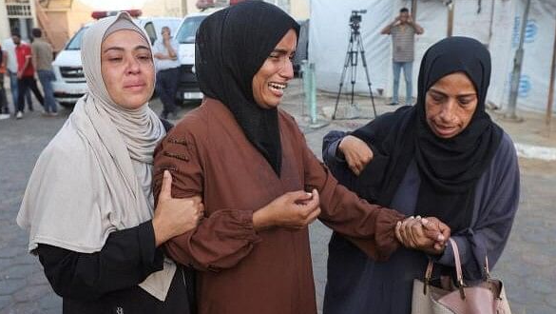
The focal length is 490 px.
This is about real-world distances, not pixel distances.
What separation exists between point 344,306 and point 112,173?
112 centimetres

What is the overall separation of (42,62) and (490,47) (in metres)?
9.08

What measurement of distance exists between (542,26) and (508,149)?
8.68m

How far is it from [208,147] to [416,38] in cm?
1023

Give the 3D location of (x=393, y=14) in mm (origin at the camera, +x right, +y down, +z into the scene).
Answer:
(2563, -3140, 10772)

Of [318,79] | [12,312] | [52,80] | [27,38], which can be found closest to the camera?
[12,312]

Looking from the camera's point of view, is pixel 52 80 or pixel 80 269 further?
pixel 52 80

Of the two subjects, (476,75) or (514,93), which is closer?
(476,75)

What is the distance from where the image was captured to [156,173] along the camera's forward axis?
4.63 feet

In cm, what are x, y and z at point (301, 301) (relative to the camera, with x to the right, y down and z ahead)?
(8, 48, 162)

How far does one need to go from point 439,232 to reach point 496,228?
282mm

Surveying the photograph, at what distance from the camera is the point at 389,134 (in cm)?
190

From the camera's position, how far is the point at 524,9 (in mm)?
9140

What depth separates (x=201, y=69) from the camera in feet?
4.87

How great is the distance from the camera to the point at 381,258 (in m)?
1.76

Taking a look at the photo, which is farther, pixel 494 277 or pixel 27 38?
pixel 27 38

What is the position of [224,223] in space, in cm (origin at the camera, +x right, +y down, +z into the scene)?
(-15, 18, 135)

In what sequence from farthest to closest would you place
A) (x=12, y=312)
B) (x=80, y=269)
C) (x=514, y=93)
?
(x=514, y=93)
(x=12, y=312)
(x=80, y=269)

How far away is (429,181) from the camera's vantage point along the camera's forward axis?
5.82 ft

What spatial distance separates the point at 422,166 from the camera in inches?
69.5

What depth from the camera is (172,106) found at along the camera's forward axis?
945 cm

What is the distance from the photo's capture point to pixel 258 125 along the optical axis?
58.0 inches

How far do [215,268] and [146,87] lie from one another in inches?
25.6
